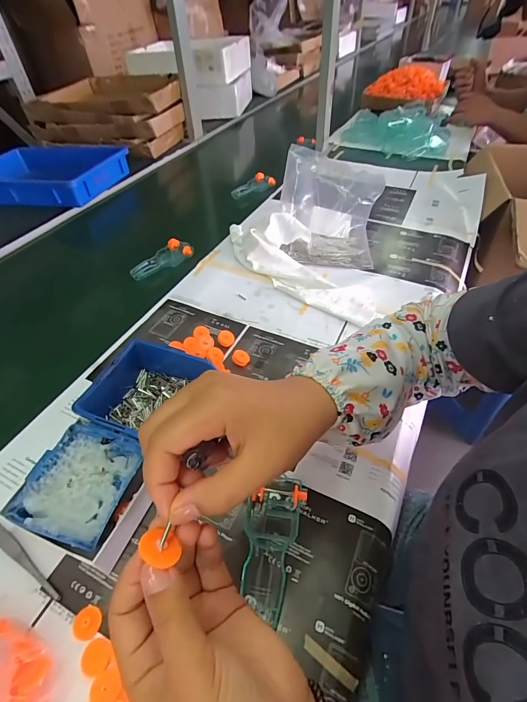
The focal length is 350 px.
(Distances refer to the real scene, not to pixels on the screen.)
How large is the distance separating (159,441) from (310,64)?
2.145 metres

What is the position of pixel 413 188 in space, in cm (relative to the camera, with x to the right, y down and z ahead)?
(34.8, -37.7, 82.0)

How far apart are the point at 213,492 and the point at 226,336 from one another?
0.318 meters

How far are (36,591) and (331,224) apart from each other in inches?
26.77

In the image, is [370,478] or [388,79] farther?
[388,79]

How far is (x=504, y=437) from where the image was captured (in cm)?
22.4

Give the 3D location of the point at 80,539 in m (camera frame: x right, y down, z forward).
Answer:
(-0.156, 0.160, 0.300)

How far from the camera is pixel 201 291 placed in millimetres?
583

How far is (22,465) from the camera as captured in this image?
0.380 metres

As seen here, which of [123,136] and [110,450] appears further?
[123,136]

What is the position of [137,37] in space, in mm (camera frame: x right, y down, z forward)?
(-714, -1780, 2007)

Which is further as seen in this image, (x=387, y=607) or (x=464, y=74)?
(x=464, y=74)

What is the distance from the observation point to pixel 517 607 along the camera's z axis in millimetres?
179

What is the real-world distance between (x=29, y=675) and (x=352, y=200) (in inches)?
28.73

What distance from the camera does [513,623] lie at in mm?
176

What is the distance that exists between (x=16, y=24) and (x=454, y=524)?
9.497 feet

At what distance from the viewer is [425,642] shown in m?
0.260

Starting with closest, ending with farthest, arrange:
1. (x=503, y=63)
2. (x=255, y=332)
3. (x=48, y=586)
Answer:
1. (x=48, y=586)
2. (x=255, y=332)
3. (x=503, y=63)

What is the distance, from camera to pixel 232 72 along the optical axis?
1.343 m

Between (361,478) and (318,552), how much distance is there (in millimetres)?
86

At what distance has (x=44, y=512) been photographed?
1.036 ft

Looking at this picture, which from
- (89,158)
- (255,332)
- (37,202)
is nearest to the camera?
(255,332)

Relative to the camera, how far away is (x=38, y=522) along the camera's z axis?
300 mm
